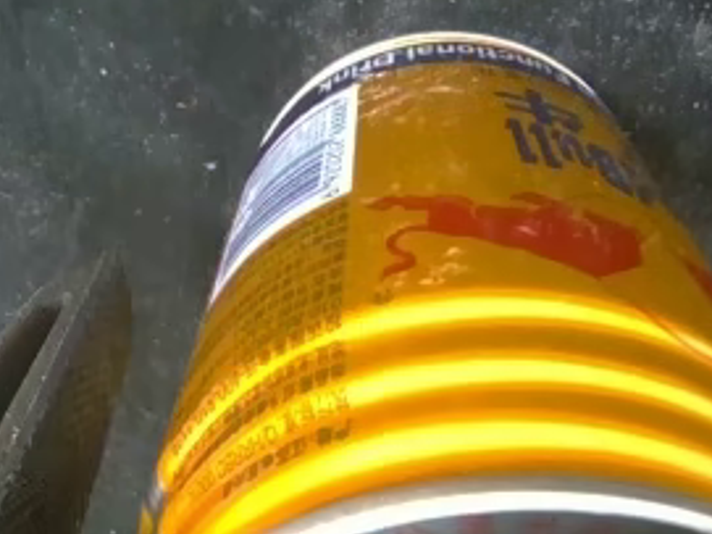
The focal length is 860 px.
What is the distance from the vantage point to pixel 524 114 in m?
0.098

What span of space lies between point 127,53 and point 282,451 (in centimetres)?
8.3

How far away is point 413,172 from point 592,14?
0.173 feet

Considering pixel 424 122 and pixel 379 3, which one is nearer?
pixel 424 122

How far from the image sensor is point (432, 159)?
0.280 ft

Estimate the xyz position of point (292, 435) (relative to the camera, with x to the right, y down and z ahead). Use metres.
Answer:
(-0.004, 0.012, 0.061)

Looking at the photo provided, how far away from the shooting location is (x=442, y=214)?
75 mm

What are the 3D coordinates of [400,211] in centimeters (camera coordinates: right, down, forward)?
(0.4, -0.5, 7.7)

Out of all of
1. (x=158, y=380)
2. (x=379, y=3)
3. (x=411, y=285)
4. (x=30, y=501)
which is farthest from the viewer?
(x=158, y=380)

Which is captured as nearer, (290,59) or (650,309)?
(650,309)

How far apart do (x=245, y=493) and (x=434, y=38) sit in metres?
0.079

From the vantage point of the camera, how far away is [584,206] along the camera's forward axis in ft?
0.264

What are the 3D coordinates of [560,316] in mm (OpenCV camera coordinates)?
(15, 4, 63)

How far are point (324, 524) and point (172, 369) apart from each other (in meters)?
0.104

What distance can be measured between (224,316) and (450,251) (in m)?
0.024

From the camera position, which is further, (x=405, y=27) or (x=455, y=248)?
(x=405, y=27)

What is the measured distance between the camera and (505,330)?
0.203 ft

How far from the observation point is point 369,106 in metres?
0.104

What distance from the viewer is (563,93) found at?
112 millimetres

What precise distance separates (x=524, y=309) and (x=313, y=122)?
0.054 m

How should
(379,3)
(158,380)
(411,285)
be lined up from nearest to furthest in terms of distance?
1. (411,285)
2. (379,3)
3. (158,380)

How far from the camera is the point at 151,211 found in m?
0.139

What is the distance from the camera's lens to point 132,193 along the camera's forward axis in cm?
13.7
